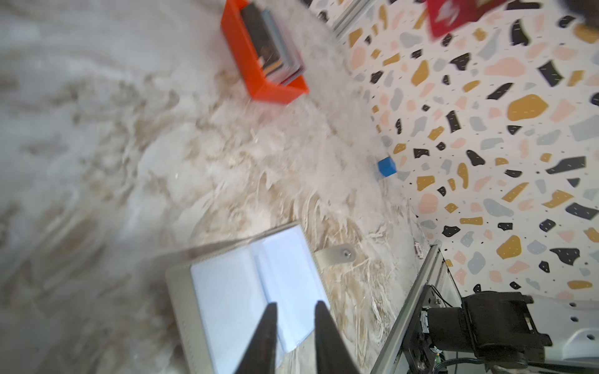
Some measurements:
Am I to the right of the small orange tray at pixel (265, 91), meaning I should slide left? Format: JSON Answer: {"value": true}
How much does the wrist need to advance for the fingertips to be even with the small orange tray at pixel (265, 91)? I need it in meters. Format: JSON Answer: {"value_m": 0.238}
